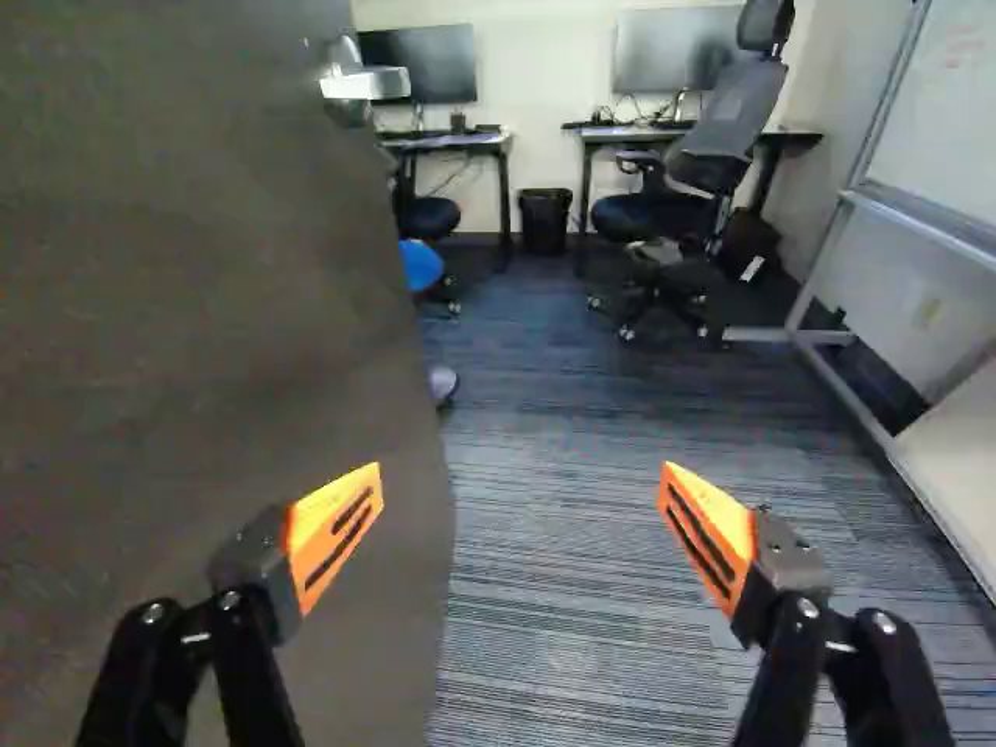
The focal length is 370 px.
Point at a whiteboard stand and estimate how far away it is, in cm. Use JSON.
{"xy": [850, 397], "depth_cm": 126.9}
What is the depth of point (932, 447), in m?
1.045
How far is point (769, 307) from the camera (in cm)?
198.3
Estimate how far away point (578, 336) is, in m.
1.829
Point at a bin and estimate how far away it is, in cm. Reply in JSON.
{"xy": [545, 220], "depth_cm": 255.8}
